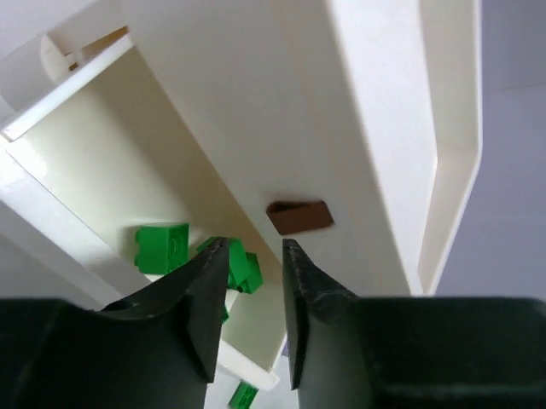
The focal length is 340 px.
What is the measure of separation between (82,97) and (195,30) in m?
0.10

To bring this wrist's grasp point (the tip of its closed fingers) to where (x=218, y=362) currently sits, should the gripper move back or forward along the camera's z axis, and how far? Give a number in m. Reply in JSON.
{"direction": "forward", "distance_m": 0.066}

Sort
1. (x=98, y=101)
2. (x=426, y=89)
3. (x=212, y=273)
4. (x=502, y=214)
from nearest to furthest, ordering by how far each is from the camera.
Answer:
(x=212, y=273)
(x=98, y=101)
(x=426, y=89)
(x=502, y=214)

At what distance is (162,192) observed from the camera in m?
0.25

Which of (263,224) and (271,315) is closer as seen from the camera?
(263,224)

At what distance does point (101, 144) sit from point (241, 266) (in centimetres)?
13.2

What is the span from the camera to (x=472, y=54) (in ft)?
0.88

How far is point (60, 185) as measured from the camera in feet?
0.62

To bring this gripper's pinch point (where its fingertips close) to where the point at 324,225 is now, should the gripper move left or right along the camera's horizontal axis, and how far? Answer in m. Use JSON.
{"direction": "right", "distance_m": 0.038}

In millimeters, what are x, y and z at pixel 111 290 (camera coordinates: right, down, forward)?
(-72, 39, 155)

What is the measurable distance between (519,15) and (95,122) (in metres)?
0.55

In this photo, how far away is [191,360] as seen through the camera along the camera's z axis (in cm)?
8.0

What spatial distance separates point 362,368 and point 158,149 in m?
0.23

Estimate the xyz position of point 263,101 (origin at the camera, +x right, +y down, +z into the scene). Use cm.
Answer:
(-0.1, -4.6, 14.7)

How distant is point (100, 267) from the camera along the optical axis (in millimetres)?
146

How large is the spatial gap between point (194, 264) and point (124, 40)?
0.347ft

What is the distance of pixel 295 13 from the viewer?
11.4cm

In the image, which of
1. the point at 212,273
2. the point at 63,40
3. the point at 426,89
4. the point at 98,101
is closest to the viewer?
the point at 212,273

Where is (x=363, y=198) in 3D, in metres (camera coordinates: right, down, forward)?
(0.047, -0.004, 0.165)

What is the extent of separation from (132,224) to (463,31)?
0.29 meters

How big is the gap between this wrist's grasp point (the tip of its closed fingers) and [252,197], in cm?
5.7

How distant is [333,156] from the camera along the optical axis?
15.3 cm

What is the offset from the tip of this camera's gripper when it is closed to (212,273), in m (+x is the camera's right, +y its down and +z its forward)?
(-0.012, 0.004, -0.044)

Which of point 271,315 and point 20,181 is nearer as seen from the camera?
point 20,181

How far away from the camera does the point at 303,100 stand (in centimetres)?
13.8

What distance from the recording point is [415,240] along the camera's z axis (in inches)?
10.54
